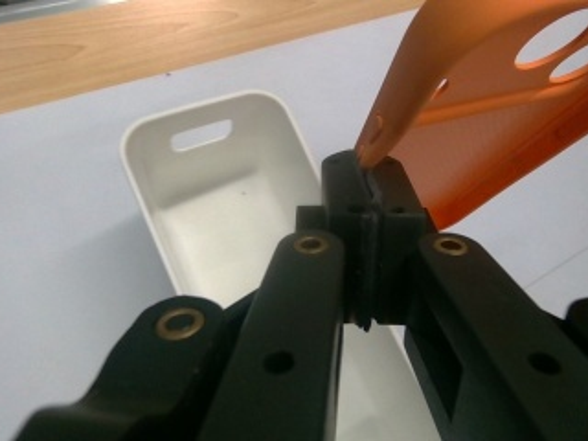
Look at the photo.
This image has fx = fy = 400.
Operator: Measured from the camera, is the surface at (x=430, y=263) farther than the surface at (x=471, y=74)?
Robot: no
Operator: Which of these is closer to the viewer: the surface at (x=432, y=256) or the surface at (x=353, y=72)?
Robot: the surface at (x=432, y=256)
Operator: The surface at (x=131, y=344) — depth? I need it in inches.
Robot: approx. 2.4 inches
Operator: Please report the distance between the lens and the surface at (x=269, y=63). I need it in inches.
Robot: approx. 14.1 inches
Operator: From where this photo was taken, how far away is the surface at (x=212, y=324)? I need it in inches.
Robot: approx. 2.6 inches
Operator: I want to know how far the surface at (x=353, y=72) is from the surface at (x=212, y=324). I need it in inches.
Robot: approx. 13.8 inches
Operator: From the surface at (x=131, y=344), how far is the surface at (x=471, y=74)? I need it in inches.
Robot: approx. 3.7 inches
